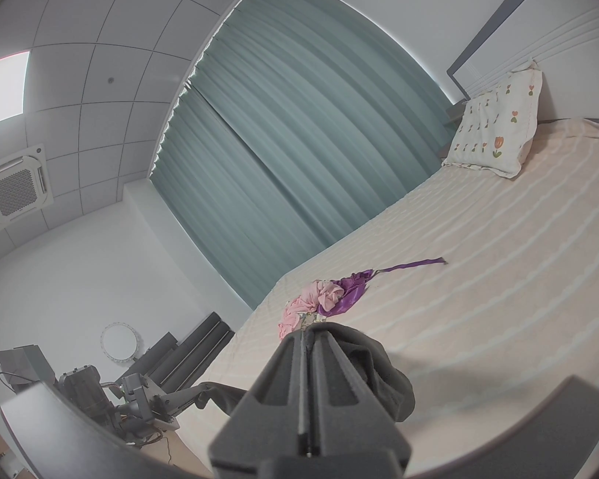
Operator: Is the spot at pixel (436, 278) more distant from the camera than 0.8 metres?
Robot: No.
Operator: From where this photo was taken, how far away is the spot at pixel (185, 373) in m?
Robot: 1.79 metres.
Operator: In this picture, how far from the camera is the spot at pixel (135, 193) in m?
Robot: 2.34 metres.
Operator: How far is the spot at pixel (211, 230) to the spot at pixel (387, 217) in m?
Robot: 2.21 metres.
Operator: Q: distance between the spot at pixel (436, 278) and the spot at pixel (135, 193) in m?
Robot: 3.55 metres.
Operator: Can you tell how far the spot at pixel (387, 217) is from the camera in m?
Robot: 1.04 metres.
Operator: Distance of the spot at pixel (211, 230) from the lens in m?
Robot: 2.45 metres.
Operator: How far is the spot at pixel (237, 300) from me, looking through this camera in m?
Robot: 2.73 metres.
